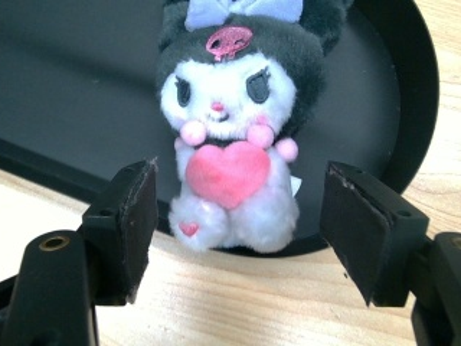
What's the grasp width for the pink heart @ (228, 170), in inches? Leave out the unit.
1
